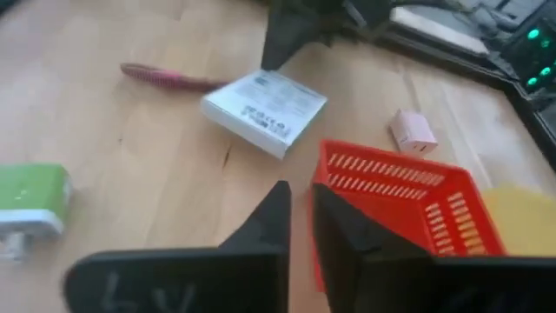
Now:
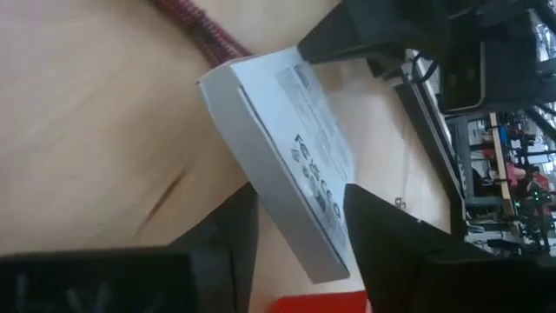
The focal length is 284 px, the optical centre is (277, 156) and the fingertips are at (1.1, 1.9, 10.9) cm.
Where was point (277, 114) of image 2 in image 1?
[236, 104]
